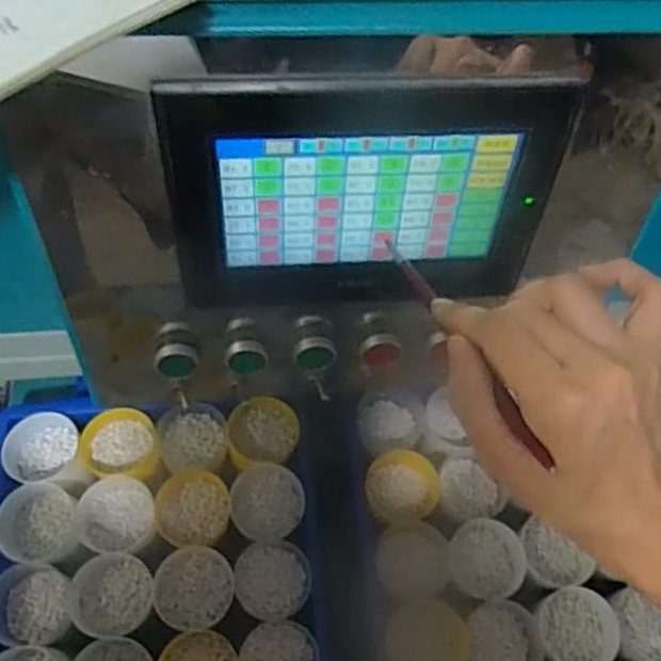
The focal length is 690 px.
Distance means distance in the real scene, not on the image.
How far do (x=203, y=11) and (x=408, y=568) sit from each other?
466mm

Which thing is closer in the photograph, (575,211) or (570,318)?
(570,318)

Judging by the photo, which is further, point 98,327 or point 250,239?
point 98,327

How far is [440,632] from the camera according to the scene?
56.2 centimetres

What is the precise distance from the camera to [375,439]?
2.116ft

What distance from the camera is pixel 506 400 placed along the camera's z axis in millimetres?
300

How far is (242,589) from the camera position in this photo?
56.2 centimetres

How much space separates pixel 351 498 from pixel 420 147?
35.4 cm

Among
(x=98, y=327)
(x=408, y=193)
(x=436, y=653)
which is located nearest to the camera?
(x=408, y=193)

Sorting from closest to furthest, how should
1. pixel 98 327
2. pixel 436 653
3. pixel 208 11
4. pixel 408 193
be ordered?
pixel 208 11
pixel 408 193
pixel 436 653
pixel 98 327

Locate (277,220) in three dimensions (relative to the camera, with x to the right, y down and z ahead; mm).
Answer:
(-28, -59, 372)

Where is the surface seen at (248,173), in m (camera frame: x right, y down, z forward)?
(-0.041, -0.078, 0.345)

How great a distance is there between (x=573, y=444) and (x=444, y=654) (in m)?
0.350

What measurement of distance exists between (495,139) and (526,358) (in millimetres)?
123

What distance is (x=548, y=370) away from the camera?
11.10 inches

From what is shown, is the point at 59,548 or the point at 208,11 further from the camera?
the point at 59,548

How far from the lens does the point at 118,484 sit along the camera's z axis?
1.988ft

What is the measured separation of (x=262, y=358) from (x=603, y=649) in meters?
0.386

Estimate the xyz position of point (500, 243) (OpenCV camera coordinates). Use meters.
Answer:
(0.099, -0.050, 0.401)

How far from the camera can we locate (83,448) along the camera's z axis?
1.986 feet

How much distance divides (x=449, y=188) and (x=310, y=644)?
38.0 centimetres

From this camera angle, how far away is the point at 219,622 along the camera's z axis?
56.2 cm

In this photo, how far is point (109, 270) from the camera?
882mm
